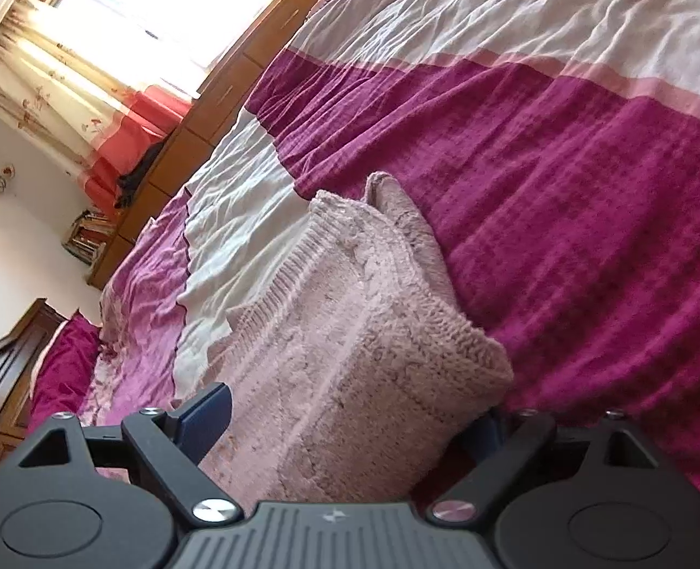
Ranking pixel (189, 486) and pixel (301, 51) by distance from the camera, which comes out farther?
pixel (301, 51)
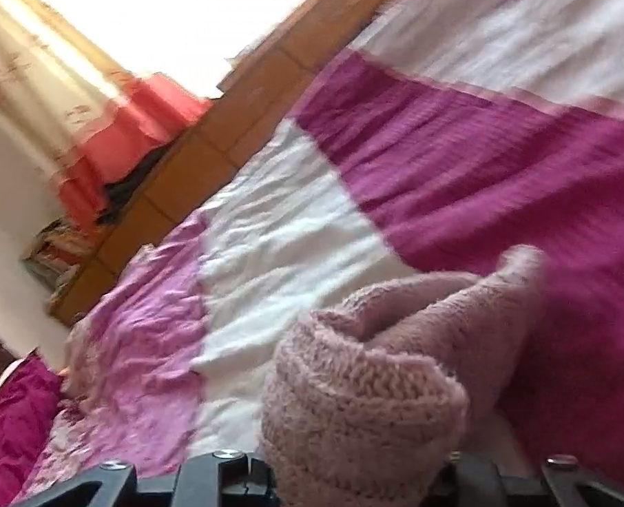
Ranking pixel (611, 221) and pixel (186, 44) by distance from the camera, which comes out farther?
pixel (186, 44)
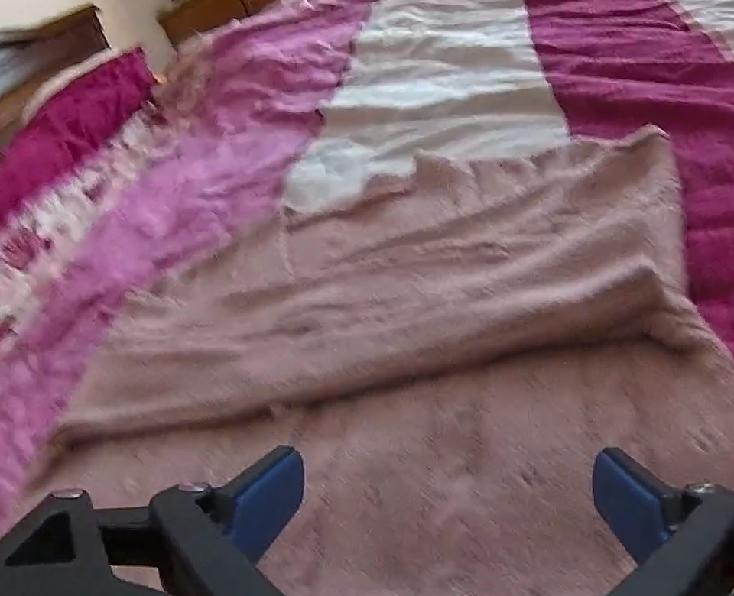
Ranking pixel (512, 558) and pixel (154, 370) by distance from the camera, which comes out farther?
pixel (154, 370)
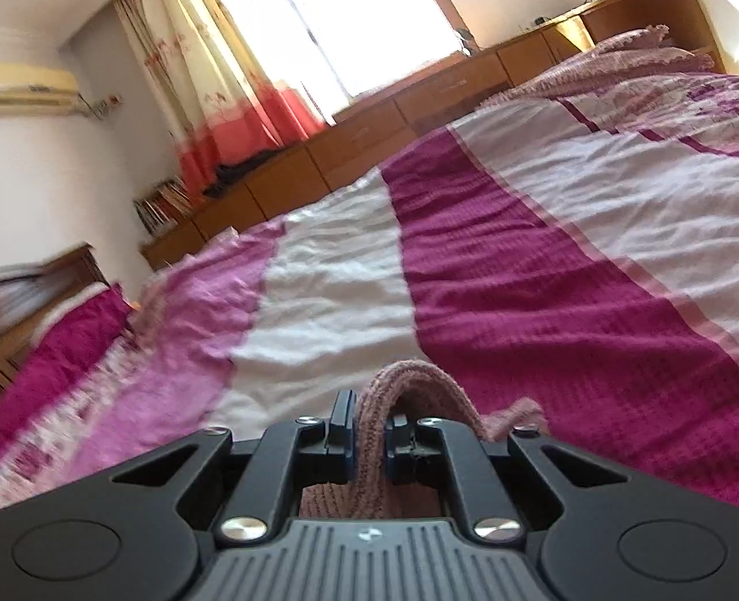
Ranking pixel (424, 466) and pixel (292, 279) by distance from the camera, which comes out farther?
pixel (292, 279)
